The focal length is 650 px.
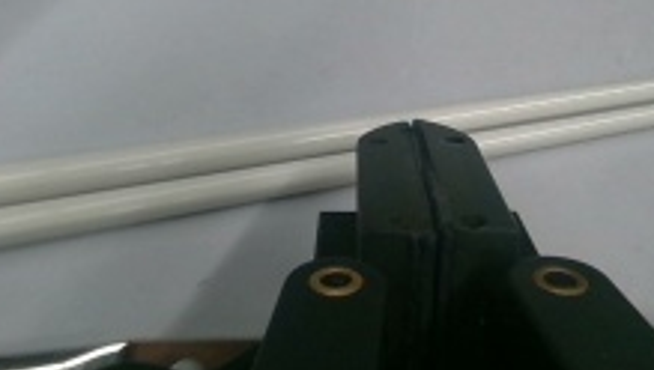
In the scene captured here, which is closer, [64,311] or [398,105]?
[64,311]

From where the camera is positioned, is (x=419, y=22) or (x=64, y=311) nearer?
(x=64, y=311)

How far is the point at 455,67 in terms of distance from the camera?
0.476 feet

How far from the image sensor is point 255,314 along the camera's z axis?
12.2 centimetres

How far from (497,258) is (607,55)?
0.100 metres

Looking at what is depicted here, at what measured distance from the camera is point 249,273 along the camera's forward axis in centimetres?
12.5

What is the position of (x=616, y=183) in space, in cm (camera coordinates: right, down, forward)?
(6.2, 0.0, 13.7)

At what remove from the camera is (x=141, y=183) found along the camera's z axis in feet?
0.424

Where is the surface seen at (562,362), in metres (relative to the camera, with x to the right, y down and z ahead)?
(0.019, 0.015, 0.054)

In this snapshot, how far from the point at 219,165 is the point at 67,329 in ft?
0.132

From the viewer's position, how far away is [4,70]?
0.451 ft

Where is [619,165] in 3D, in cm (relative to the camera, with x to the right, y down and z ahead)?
(6.4, -0.4, 13.8)

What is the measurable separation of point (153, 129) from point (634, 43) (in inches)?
4.47

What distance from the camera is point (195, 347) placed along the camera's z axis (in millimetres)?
98

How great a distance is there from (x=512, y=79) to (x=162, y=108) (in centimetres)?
7.7

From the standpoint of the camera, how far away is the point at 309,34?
0.479 ft

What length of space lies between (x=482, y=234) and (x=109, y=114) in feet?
0.297

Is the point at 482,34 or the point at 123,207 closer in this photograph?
the point at 123,207

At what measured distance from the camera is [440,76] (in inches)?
5.67

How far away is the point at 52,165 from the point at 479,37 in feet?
0.317

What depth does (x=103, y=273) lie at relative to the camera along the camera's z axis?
0.403 feet
